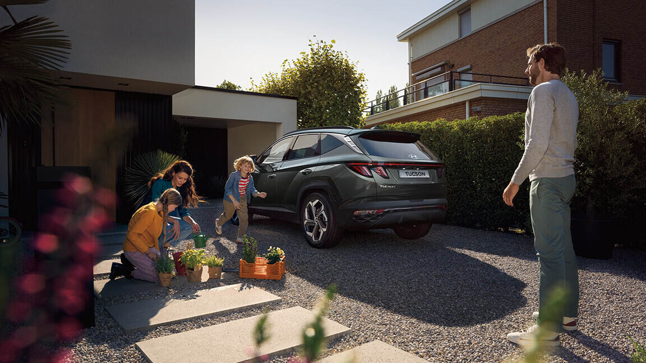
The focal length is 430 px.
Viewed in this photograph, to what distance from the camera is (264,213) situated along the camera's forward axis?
7652 millimetres

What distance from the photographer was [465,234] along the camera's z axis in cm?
774

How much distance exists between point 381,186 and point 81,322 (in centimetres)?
370

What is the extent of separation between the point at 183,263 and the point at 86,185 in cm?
195

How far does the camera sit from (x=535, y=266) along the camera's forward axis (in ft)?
17.9

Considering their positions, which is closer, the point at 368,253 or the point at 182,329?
the point at 182,329

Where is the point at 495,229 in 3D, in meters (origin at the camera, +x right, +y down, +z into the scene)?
(3.28, 0.92, 8.24)

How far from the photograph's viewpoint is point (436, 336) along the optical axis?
128 inches

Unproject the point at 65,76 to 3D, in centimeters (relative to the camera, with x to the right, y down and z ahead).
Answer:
(-471, -192, 791)

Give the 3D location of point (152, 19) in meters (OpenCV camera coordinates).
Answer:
(-3.31, -3.15, 8.44)

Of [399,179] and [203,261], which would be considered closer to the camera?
[203,261]

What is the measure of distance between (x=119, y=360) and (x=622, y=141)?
656 centimetres

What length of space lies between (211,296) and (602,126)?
18.7ft

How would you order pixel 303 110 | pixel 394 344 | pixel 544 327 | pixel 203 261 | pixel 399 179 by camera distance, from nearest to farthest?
1. pixel 544 327
2. pixel 394 344
3. pixel 203 261
4. pixel 399 179
5. pixel 303 110

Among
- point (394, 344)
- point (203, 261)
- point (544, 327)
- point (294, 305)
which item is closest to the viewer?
point (544, 327)

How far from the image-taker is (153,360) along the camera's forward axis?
108 inches

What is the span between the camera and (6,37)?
17.5 feet

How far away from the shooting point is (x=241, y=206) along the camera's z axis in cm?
670

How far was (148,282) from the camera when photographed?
15.2 ft

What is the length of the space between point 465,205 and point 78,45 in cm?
777

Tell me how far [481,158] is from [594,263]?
3.02m

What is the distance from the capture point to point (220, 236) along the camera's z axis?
24.4ft
